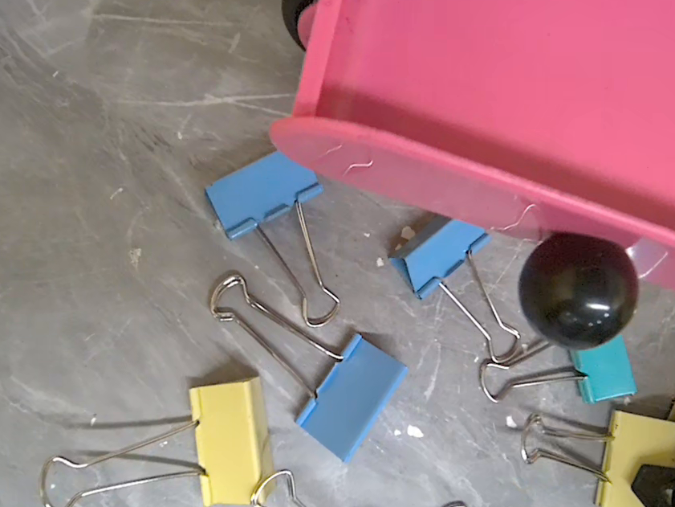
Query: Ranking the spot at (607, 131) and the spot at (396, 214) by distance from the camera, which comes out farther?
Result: The spot at (396, 214).
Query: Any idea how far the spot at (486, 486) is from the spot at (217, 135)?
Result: 21.6cm.
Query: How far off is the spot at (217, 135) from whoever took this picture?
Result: 27.2cm.
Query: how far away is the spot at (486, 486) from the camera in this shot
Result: 27.0cm.
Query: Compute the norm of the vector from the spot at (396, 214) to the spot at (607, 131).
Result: 13.0cm.
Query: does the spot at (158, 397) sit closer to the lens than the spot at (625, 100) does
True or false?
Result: False.
